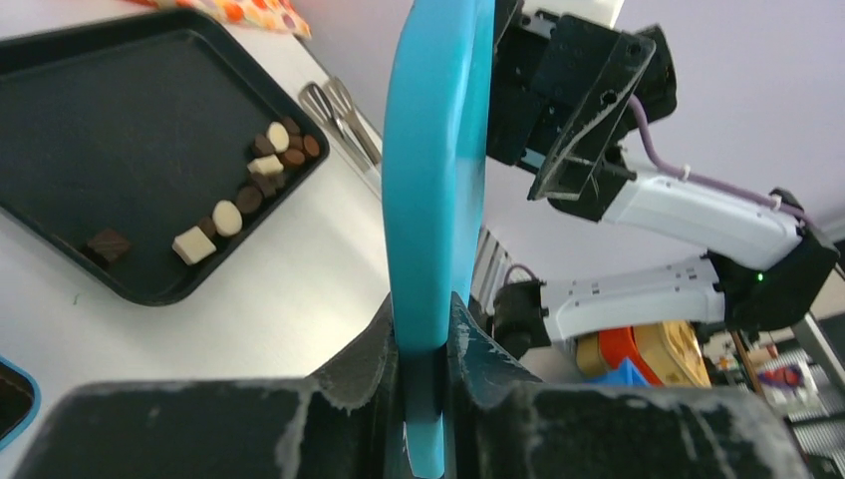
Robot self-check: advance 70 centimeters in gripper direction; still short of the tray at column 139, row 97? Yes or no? no
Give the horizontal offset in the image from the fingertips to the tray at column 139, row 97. left by 29.2 centimeters
